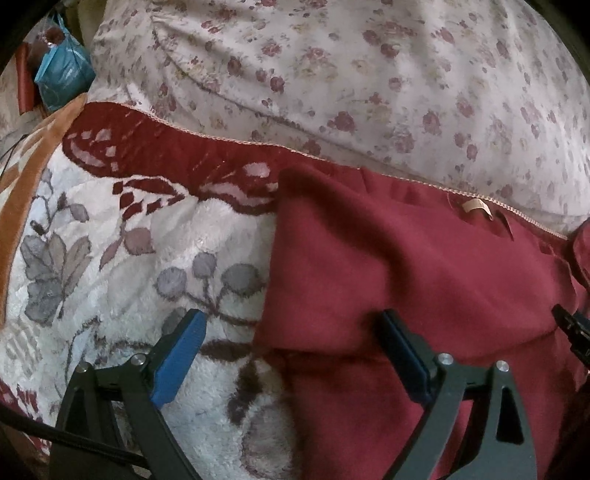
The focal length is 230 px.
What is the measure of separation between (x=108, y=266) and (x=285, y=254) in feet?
0.573

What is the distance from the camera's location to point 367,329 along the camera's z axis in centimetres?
9.7

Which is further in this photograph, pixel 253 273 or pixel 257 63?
pixel 257 63

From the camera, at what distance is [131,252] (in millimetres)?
168

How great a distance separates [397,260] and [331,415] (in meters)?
0.084

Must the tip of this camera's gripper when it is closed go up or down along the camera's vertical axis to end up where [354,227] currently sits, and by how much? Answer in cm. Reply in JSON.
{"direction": "up", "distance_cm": 4.6}

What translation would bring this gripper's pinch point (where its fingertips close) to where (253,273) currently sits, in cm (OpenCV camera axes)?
(-2.5, -1.8, 1.7)

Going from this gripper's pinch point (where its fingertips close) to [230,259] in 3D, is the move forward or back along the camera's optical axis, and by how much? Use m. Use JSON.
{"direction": "forward", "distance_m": 0.023}

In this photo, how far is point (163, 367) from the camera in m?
0.064

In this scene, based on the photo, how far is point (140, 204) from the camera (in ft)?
0.710

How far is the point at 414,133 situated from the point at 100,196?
39.4cm

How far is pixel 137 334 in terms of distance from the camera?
0.355 ft

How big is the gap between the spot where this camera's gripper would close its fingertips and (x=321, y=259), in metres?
0.036

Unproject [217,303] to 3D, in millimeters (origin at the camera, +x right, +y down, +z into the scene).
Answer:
(-46, 35, 133)

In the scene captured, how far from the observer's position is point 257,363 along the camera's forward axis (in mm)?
110

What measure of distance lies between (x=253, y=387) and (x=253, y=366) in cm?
1.2

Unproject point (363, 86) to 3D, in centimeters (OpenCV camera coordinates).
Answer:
(8.4, -18.9, 20.8)

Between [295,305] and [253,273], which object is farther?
[253,273]

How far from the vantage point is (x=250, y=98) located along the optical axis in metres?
0.243

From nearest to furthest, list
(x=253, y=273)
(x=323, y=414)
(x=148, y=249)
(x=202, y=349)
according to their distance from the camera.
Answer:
(x=323, y=414) → (x=202, y=349) → (x=253, y=273) → (x=148, y=249)

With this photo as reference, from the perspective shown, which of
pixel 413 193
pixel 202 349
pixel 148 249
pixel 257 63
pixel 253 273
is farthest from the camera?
pixel 257 63

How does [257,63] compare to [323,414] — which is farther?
[257,63]

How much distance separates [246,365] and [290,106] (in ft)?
0.893

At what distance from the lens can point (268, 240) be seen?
0.167 meters

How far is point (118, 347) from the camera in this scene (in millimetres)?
98

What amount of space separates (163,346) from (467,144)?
0.348 meters

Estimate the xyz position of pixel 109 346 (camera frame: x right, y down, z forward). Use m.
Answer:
(-0.128, 0.069, 0.109)
